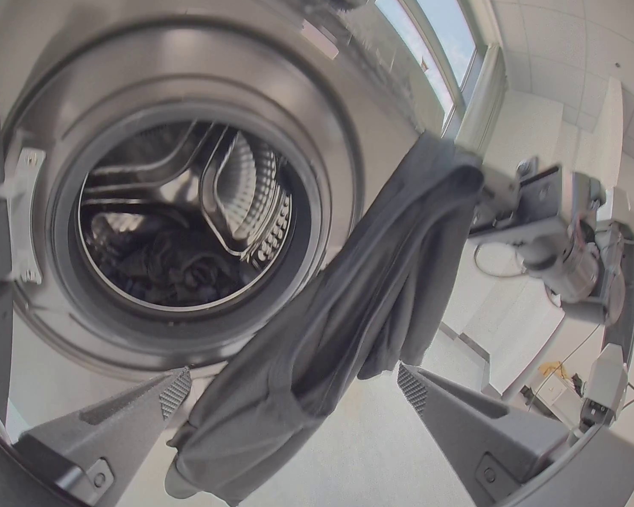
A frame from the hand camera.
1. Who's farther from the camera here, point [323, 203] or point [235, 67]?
point [323, 203]
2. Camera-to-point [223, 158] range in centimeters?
42.9 cm
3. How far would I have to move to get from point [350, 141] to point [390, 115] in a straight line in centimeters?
7.7 cm
